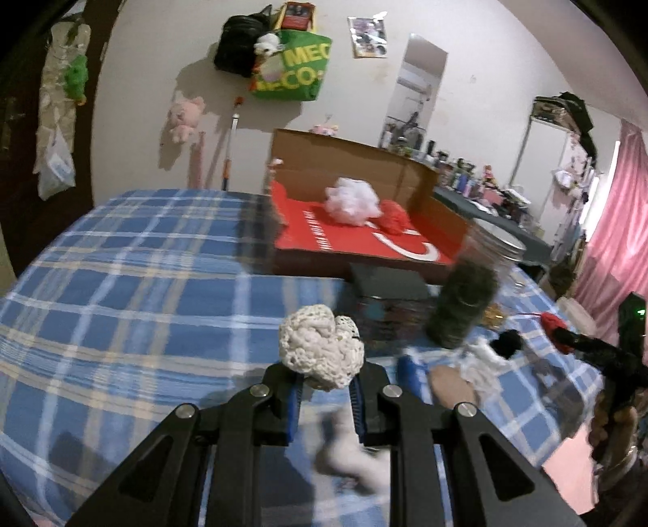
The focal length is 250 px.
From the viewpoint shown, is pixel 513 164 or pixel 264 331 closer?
pixel 264 331

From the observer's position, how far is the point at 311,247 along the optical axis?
0.324 metres

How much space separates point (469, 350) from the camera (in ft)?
0.707

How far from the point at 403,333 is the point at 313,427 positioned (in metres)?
0.102

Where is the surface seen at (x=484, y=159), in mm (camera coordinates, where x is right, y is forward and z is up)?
(1218, 1430, 928)

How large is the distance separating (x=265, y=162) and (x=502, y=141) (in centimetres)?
178.4

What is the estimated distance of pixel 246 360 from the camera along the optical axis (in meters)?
0.169

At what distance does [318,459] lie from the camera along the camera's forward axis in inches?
4.78

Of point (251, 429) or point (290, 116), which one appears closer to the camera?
point (251, 429)

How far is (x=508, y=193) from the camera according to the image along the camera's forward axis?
4.651 ft

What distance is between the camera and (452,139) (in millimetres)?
1309

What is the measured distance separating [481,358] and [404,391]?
190 millimetres

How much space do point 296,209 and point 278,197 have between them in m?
0.060

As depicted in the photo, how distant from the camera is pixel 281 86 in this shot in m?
0.843

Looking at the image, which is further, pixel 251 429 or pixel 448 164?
pixel 448 164

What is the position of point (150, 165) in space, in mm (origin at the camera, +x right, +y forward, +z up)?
(-971, 1024, 646)

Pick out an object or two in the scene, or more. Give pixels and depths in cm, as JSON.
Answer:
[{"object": "open cardboard box", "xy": [357, 239], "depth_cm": 37.8}, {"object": "green bag", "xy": [292, 69], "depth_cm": 78.3}, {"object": "white pom-pom", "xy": [352, 200], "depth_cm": 38.9}, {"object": "dark printed box", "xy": [389, 300], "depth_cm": 16.5}, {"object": "blue plaid tablecloth", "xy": [134, 292], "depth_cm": 18.4}, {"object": "cream crocheted ball", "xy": [320, 352], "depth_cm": 8.7}]

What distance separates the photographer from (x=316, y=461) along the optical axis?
120 mm
